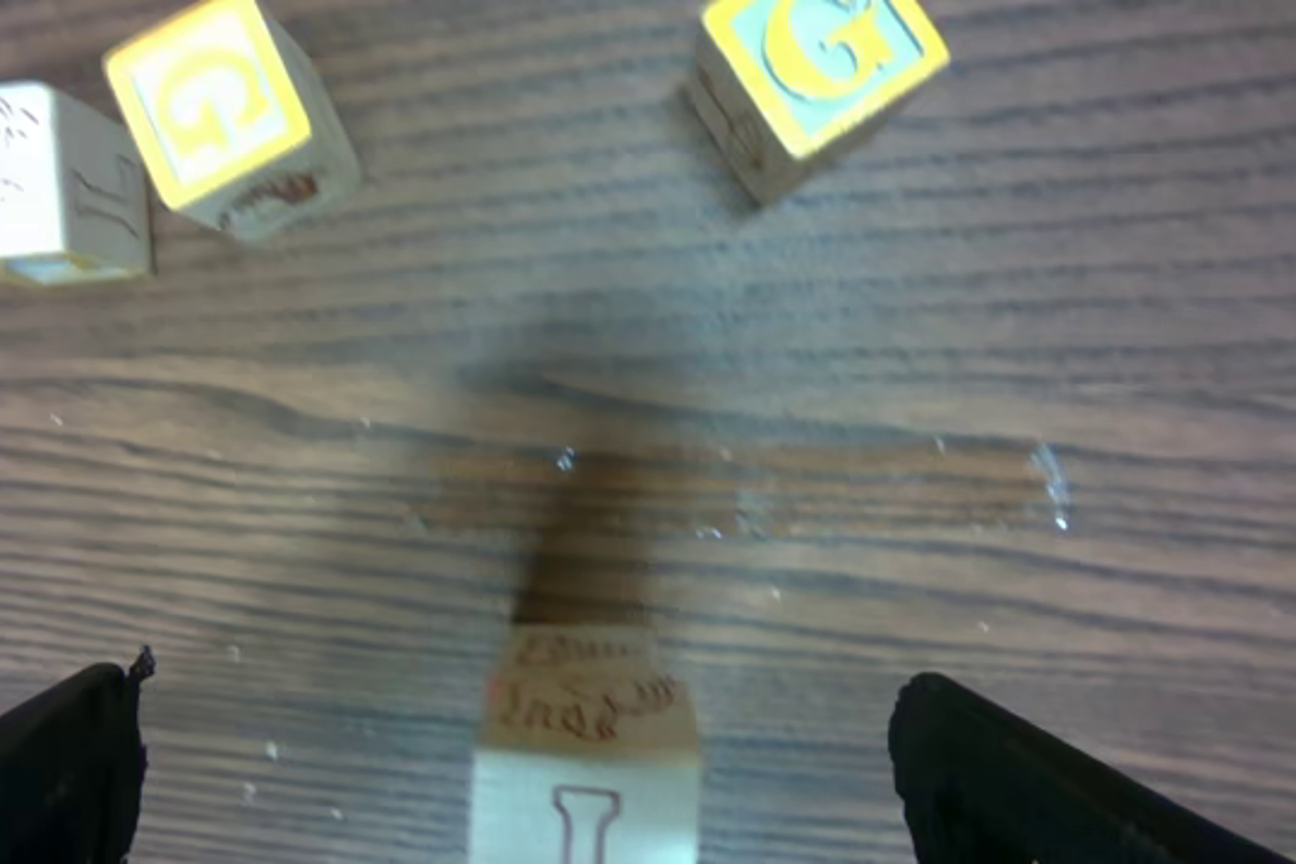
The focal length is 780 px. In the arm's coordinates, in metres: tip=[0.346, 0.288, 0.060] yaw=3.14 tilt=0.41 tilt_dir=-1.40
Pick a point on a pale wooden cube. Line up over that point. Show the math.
Pale wooden cube: pixel (586, 759)
Going straight down, the gripper lands at: (559, 587)
Offset right in the image ≈ 0.006 m
Offset up in the image ≈ -0.007 m
Image right, in the arm's axes = (cos(yaw), sin(yaw)) = (cos(3.14), sin(3.14)) = (-1.000, 0.002)
Image up, in the arm's axes = (-sin(yaw), cos(yaw)) = (-0.002, -1.000)
Move = offset right × image right + offset up × image up = 0.006 × (-1.000, 0.002) + (-0.007) × (-0.002, -1.000) = (-0.006, 0.007) m
Goal = tip + move = (0.346, 0.288) + (-0.006, 0.007) = (0.340, 0.295) m
Distance to move = √((-0.006)² + 0.007²) = 0.009 m
Already lined up (within 0.02 m)? 0.009 < 0.02, so yes
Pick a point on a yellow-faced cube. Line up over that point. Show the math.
Yellow-faced cube: pixel (812, 63)
Going straight down, the gripper lands at: (559, 587)
Offset right in the image ≈ 0.042 m
Offset up in the image ≈ 0.093 m
Image right, in the arm's axes = (cos(yaw), sin(yaw)) = (cos(3.14), sin(3.14)) = (-1.000, 0.002)
Image up, in the arm's axes = (-sin(yaw), cos(yaw)) = (-0.002, -1.000)
Move = offset right × image right + offset up × image up = 0.042 × (-1.000, 0.002) + 0.093 × (-0.002, -1.000) = (-0.042, -0.093) m
Goal = tip + move = (0.346, 0.288) + (-0.042, -0.093) = (0.304, 0.195) m
Distance to move = √((-0.042)² + (-0.093)²) = 0.102 m
Already lined up (within 0.02 m)? 0.102 ≥ 0.02, so no
